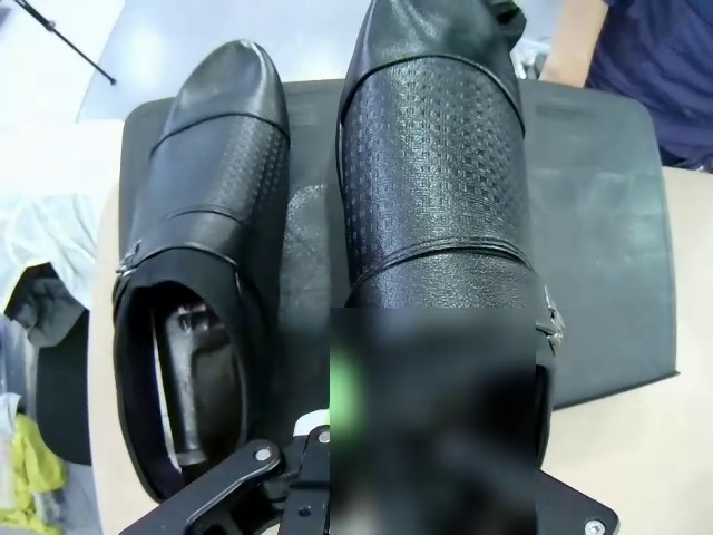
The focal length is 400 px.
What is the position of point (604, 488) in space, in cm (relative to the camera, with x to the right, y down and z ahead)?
(23.1, 20.2, 29.8)

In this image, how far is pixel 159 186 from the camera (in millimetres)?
189

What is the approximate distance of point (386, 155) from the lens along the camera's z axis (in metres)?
0.129

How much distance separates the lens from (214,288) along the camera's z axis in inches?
5.78

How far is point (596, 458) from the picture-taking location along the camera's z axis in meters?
0.307

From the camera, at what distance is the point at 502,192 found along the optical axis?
0.411 ft

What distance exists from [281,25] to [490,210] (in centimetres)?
190.8

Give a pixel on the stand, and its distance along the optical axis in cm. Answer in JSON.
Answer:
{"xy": [607, 222], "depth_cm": 27.1}

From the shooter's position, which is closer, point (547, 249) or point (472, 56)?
point (472, 56)

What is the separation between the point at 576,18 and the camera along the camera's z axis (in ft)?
1.223

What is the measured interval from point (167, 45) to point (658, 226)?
200.7 cm

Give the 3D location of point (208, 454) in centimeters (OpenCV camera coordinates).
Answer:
(-7.7, 8.9, 18.1)

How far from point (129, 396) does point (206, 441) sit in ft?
0.152

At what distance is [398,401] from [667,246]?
32.7 cm

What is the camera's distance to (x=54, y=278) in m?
0.696

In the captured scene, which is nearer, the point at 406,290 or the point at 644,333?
the point at 406,290

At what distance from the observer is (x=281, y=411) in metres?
0.238

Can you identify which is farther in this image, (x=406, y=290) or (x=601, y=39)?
(x=601, y=39)
